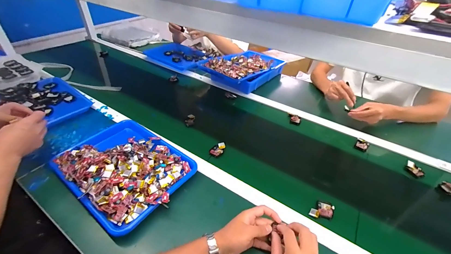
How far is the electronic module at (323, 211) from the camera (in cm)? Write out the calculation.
Edges: (310, 210), (334, 210)
Actual span ≈ 5.9 cm
Span in pixels = 334 - 310 = 24 px
Focal length ≈ 220 px
Depth = focal length · actual span / span in pixels = 220 · 5.9 / 24 = 54.1 cm
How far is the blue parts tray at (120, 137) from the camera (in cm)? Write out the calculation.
Edges: (104, 229), (186, 155)
Actual span ≈ 30.3 cm
Span in pixels = √((186 - 104)² + (229 - 155)²) = 110 px
Depth = focal length · actual span / span in pixels = 220 · 30.3 / 110 = 60.6 cm
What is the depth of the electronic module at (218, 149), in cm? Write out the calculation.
Edges: (209, 154), (225, 143)
Actual span ≈ 5.8 cm
Span in pixels = √((225 - 209)² + (154 - 143)²) = 19 px
Depth = focal length · actual span / span in pixels = 220 · 5.8 / 19 = 67.2 cm
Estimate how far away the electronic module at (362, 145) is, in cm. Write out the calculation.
Edges: (356, 142), (368, 148)
Actual span ≈ 4.6 cm
Span in pixels = √((368 - 356)² + (148 - 142)²) = 13 px
Depth = focal length · actual span / span in pixels = 220 · 4.6 / 13 = 77.8 cm
